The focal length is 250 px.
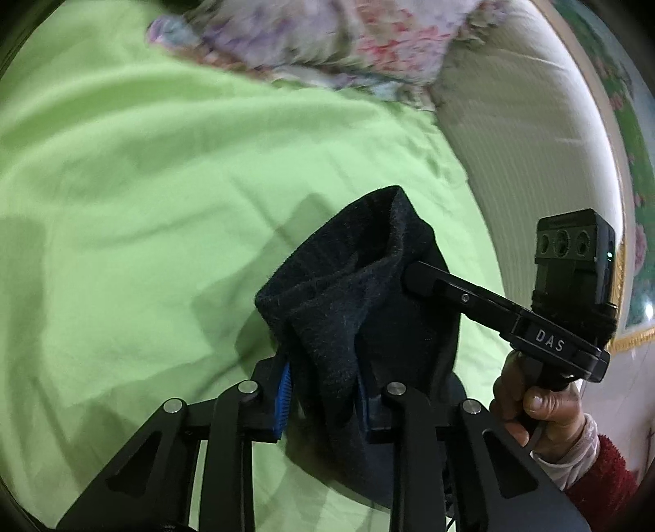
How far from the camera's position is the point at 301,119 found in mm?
176

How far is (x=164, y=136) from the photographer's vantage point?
0.109 m

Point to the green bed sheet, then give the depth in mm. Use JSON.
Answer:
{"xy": [143, 184], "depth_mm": 108}

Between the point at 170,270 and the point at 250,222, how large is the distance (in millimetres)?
58

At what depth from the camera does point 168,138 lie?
111mm

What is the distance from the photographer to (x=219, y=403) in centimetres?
6.8

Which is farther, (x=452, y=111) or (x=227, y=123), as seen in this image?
(x=452, y=111)

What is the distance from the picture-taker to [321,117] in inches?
7.50

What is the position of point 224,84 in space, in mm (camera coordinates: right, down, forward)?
(-70, -133, 130)

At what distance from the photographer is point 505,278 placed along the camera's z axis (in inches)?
17.56

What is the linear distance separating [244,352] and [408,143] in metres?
0.326

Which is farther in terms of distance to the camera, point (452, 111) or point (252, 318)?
point (452, 111)

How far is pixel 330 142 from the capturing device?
8.13 inches

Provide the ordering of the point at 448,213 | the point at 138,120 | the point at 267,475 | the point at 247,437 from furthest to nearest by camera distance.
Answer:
the point at 448,213 → the point at 267,475 → the point at 138,120 → the point at 247,437

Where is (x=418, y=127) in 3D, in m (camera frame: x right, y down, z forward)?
(0.160, -0.248, 0.349)

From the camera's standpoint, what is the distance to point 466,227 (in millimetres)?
398

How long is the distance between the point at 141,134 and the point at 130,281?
0.083 m

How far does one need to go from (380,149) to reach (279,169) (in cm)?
15.3
